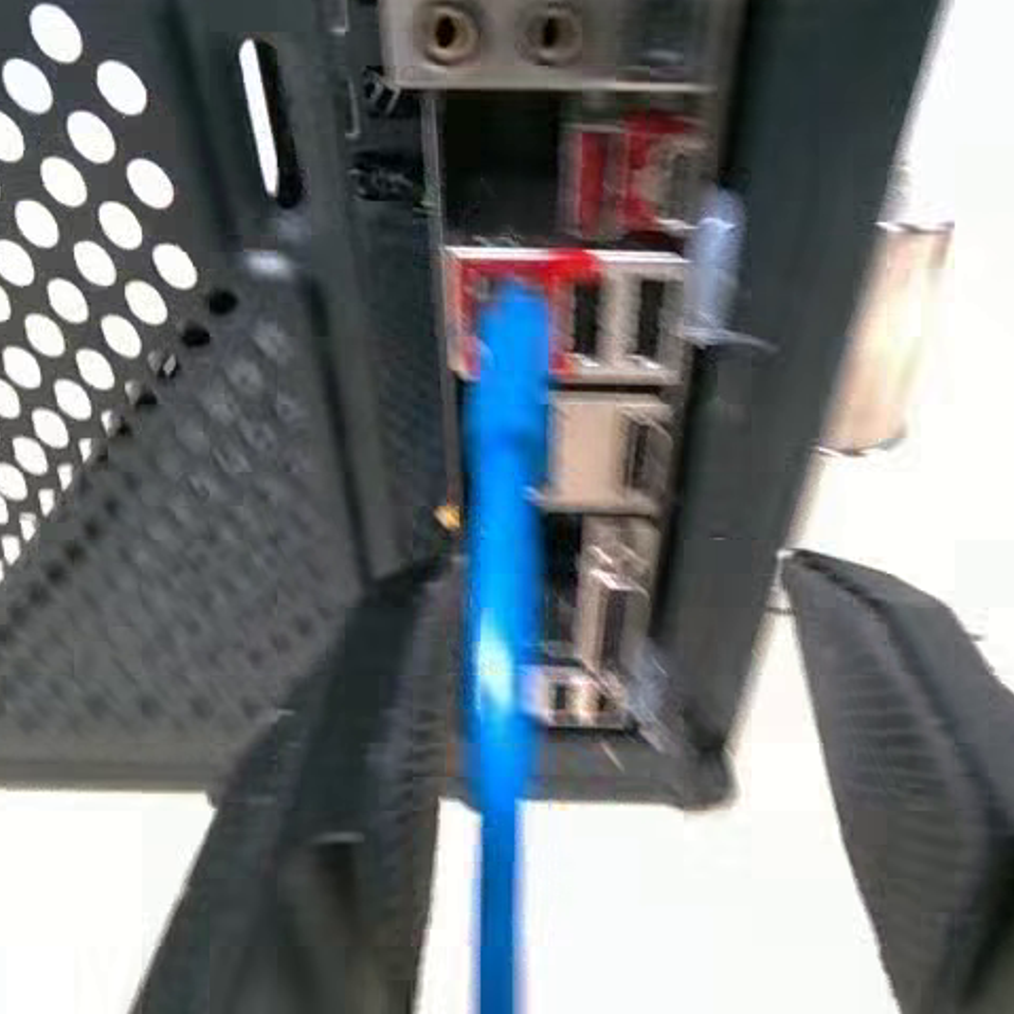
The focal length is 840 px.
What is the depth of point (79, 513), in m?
0.143
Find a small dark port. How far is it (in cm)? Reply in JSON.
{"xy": [587, 293], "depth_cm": 12.0}
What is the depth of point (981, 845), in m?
0.062
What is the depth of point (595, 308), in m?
0.122
